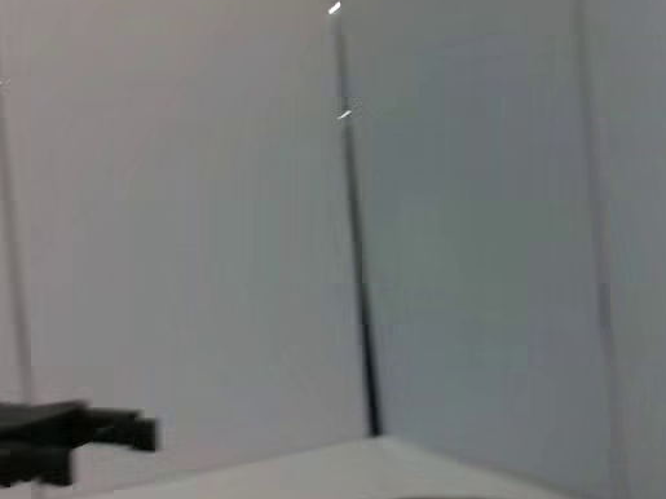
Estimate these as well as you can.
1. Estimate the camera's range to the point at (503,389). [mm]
813
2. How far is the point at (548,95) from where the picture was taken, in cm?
72
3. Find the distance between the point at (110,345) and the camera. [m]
0.89
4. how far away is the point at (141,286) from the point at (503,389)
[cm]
42
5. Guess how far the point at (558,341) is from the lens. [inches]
29
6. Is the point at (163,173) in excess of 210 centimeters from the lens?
no
